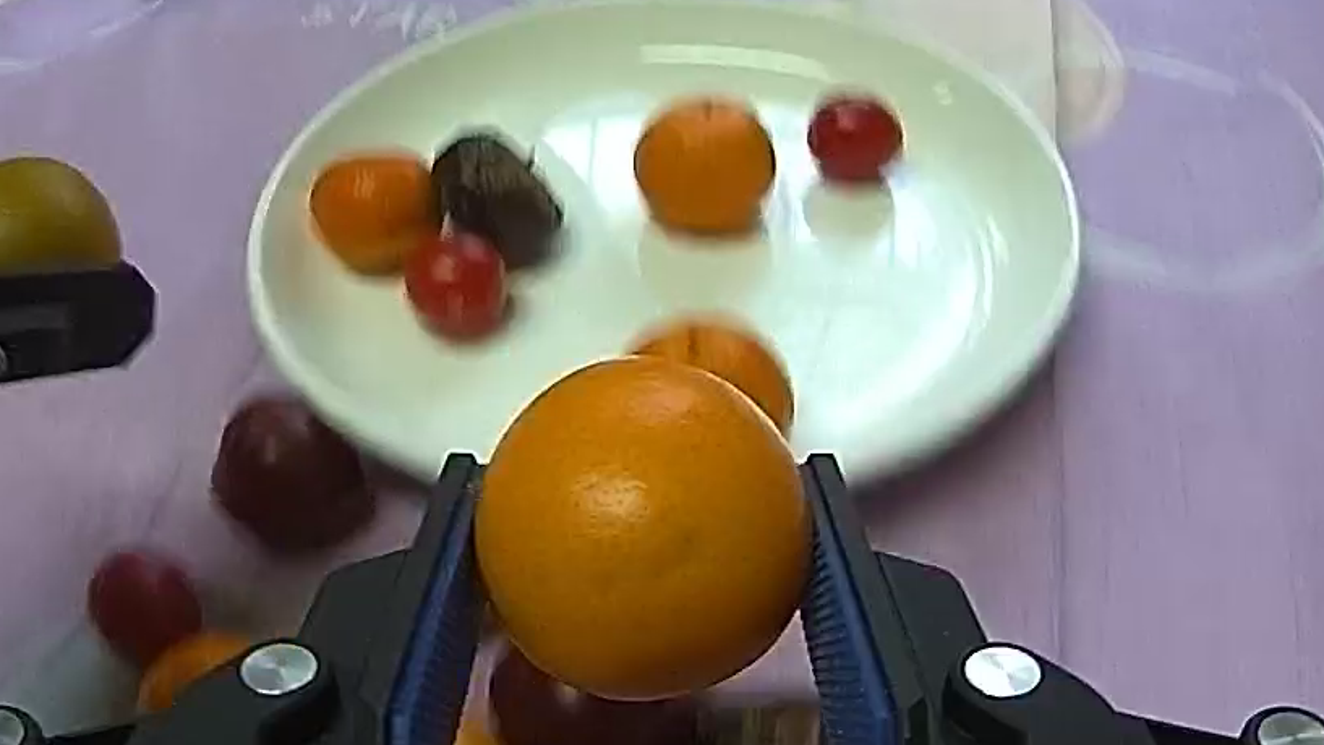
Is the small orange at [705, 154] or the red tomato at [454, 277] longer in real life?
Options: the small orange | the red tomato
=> the small orange
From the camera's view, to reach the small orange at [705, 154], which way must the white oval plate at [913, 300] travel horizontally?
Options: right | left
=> left
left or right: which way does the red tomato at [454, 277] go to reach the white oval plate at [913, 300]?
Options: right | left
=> right
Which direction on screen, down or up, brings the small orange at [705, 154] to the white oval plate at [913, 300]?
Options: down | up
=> down
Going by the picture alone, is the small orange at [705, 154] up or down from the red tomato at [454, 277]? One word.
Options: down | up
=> up
